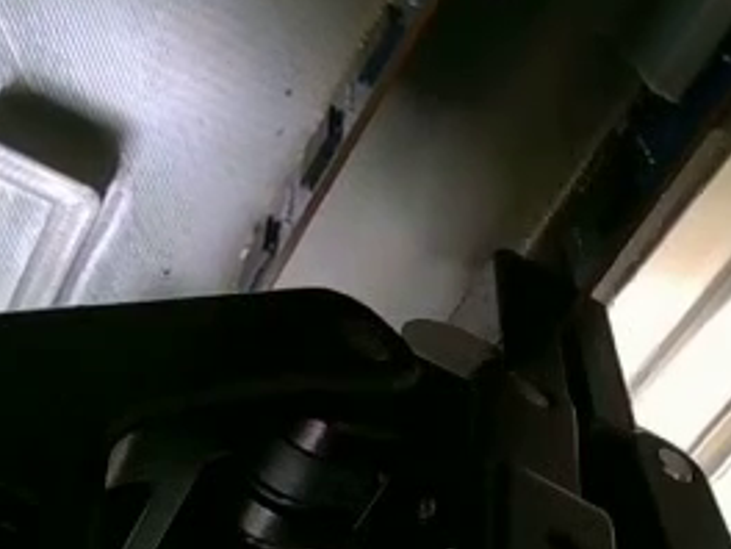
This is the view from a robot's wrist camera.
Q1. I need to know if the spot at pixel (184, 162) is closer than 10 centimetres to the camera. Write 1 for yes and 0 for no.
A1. 0

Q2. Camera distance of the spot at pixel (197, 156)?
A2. roughly 15.6 centimetres

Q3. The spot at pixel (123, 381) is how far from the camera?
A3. roughly 9.2 centimetres

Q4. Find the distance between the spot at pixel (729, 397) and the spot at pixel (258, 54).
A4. roughly 9.8 centimetres

